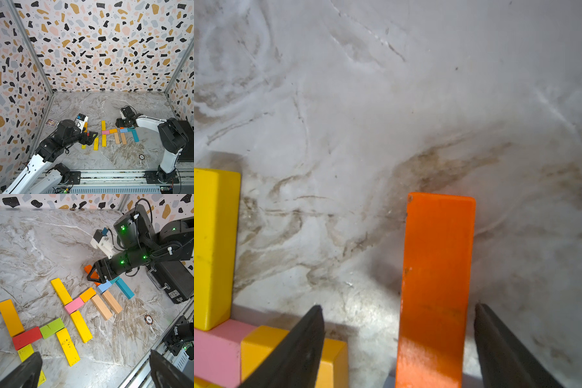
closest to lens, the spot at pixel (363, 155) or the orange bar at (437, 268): the orange bar at (437, 268)
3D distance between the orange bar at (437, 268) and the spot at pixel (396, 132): 6.4 centimeters
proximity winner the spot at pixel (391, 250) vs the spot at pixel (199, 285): the spot at pixel (391, 250)
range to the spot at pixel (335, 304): 12.5 centimeters
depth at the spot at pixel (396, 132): 11.1 centimeters
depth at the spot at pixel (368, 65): 11.4 centimeters
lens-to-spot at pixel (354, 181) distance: 11.9 centimeters
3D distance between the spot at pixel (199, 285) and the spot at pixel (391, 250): 12.0 centimeters
